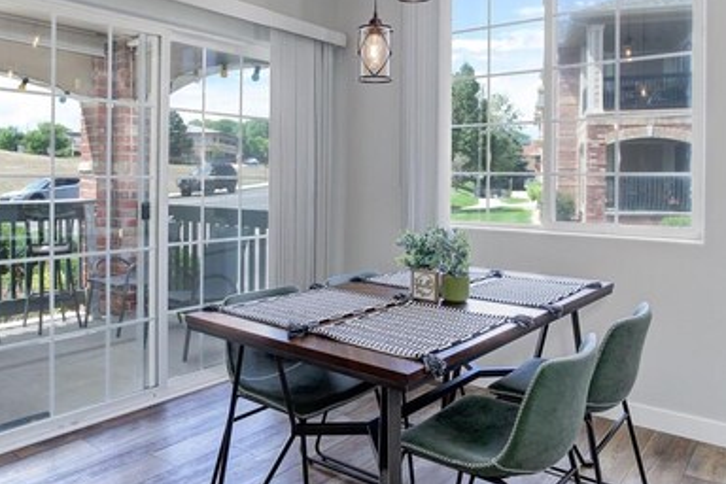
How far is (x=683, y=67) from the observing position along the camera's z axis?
3.08m

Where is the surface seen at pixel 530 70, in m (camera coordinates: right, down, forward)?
(0.94, -0.97, 3.52)

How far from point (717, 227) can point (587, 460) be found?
1.23 metres

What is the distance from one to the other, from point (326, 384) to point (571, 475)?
0.87 metres

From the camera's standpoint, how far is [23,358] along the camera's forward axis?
284 cm

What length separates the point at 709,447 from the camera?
3020 mm

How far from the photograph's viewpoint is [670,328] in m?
3.13

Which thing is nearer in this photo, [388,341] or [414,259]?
[388,341]

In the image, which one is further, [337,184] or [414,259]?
[337,184]

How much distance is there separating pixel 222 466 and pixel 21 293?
4.48ft

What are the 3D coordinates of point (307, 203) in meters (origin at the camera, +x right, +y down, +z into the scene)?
(-0.36, -0.25, 3.92)

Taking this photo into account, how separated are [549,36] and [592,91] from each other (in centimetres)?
39

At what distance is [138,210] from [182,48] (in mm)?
936

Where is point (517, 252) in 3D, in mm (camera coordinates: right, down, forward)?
(858, 53, 3541)

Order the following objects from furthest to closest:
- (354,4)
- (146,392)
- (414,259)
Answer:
(354,4), (146,392), (414,259)

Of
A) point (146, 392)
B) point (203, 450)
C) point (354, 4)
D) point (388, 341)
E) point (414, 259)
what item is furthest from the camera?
point (354, 4)

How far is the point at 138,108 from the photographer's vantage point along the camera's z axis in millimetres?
3147

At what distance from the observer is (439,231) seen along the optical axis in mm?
2375

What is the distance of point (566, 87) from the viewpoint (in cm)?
341

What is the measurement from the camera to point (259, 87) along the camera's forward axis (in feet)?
12.4

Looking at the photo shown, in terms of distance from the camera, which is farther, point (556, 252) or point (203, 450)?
point (556, 252)

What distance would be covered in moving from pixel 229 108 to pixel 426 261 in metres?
1.87

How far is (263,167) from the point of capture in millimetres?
3820
